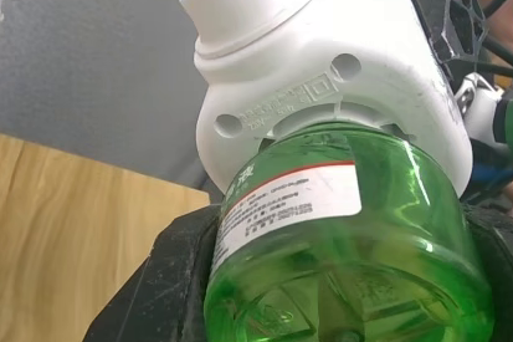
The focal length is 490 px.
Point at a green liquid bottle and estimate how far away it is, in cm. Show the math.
Position in the image: (349, 261)
Edge pixels: (215, 245), (491, 291)
Size in the image = √((491 - 215)² + (291 - 245)²) = 280 px
True size ≈ 4.0 cm
Distance from the camera = focal length · true size / size in the image = 490 · 4.0 / 280 = 7.0 cm
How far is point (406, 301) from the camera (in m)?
0.069
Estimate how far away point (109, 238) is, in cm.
45.1
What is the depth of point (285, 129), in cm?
10.0
